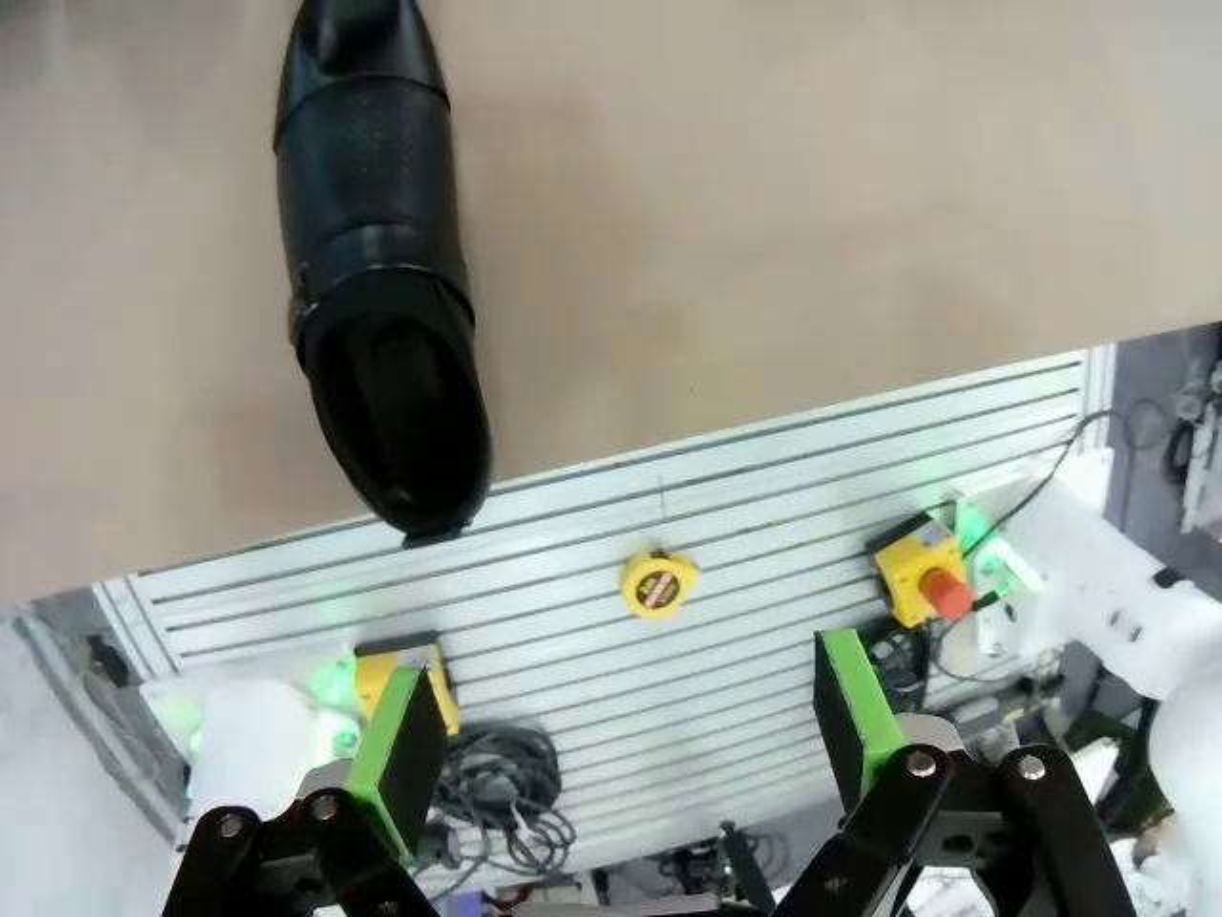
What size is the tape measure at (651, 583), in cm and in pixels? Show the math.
Actual size ≈ 6.3 cm
Endpoints: (621, 579), (691, 590)
Apparent size = √((691 − 621)² + (590 − 579)²) = 71 px
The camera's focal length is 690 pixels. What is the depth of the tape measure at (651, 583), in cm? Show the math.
Distance from the camera = focal length × actual size ÷ apparent size = 690 × 6.3 ÷ 71 = 61.2 cm
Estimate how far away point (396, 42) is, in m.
0.250
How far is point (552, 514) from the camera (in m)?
0.565
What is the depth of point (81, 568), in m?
0.351
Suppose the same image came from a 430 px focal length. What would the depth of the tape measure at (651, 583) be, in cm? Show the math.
Distance from the camera = focal length × actual size ÷ apparent size = 430 × 6.3 ÷ 71 = 38.2 cm
